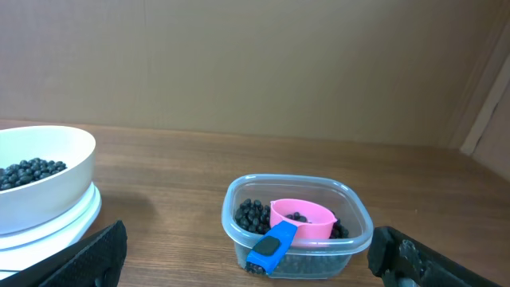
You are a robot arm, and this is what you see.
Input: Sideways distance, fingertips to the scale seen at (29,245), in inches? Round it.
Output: Left 9 inches
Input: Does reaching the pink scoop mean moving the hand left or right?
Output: Right
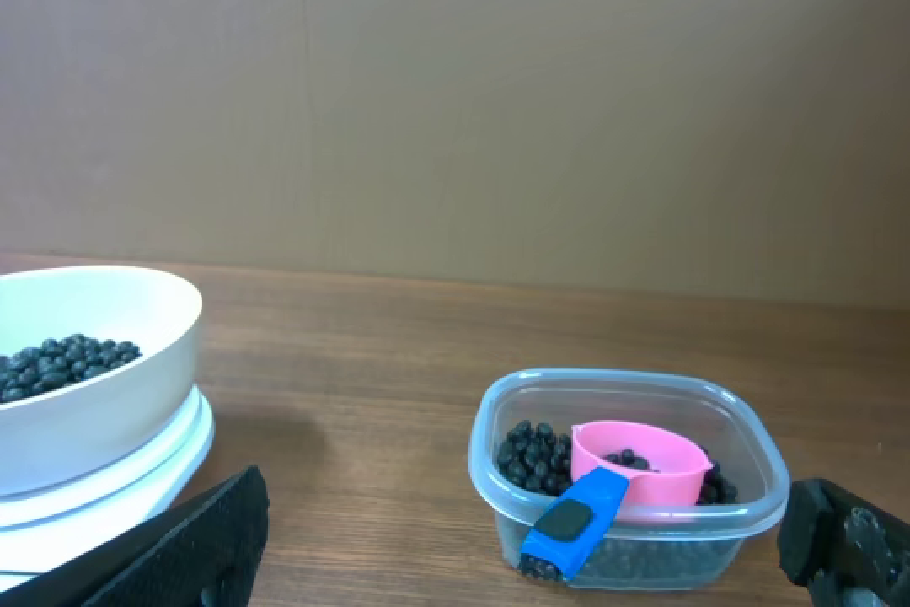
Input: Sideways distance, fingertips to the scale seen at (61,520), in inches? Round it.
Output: Left 9 inches
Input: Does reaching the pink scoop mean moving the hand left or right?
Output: Right
